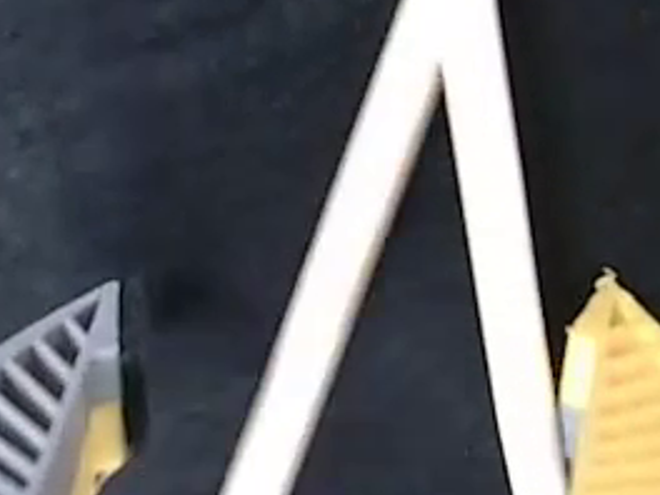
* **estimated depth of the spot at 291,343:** 124 mm
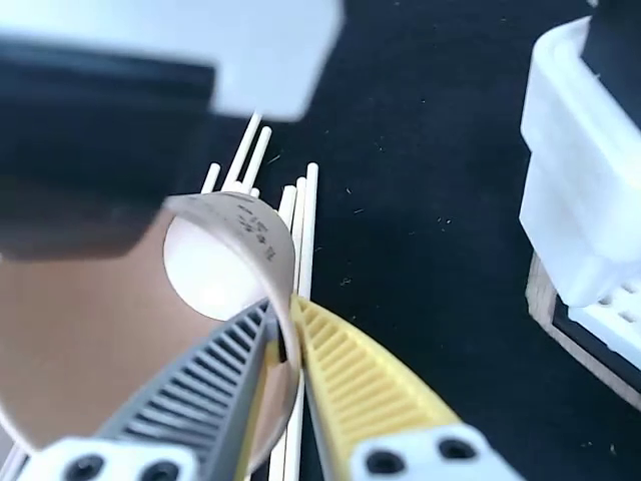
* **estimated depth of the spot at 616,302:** 159 mm
